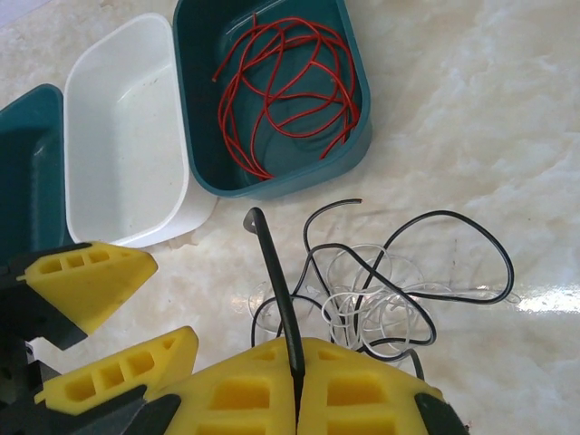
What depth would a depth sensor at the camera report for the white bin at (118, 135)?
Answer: 452 mm
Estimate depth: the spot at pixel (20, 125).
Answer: 483 mm
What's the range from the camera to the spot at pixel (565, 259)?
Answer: 246 mm
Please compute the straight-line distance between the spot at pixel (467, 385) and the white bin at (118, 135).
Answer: 461 mm
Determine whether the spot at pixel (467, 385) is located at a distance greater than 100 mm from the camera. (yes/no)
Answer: yes
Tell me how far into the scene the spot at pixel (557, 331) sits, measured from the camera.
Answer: 241 mm
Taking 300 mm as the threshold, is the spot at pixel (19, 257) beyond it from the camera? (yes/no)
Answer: no
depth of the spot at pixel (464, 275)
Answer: 270 mm
